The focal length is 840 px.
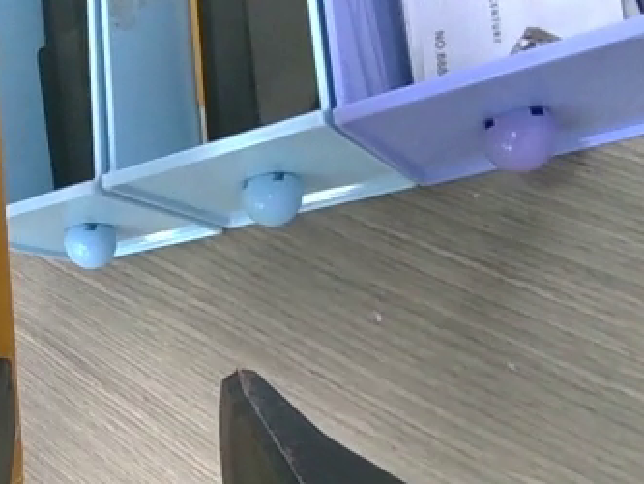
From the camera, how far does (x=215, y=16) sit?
31.0 centimetres

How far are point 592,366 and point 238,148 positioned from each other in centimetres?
12.1

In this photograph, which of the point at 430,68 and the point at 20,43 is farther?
the point at 20,43

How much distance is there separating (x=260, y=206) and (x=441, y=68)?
0.225 feet

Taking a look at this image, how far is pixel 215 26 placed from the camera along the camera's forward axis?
309mm

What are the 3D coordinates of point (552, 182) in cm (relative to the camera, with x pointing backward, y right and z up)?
(-27.7, 6.7, 1.7)

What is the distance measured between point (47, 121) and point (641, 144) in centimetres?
21.4

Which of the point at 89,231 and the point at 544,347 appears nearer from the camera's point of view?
the point at 544,347

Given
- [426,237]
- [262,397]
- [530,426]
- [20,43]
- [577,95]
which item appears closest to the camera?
[262,397]

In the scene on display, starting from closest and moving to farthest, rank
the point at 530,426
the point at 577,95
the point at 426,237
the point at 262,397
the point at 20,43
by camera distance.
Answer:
1. the point at 262,397
2. the point at 577,95
3. the point at 530,426
4. the point at 426,237
5. the point at 20,43

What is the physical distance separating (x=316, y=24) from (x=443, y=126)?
4.4cm

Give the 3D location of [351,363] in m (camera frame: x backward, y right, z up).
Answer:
(-0.292, 0.009, -0.041)

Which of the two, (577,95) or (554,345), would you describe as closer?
(577,95)

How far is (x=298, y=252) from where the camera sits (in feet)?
1.006

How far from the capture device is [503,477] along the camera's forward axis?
0.266 meters

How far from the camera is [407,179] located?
283 millimetres

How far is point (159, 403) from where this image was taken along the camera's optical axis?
320 millimetres

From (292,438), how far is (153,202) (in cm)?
17.6

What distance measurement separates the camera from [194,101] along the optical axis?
0.310 meters

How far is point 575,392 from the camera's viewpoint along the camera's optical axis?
0.263 metres

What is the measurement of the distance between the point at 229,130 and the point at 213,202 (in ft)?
0.106

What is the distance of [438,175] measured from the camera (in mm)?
285

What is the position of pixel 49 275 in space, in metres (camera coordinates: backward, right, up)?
(-0.354, -0.120, -0.015)
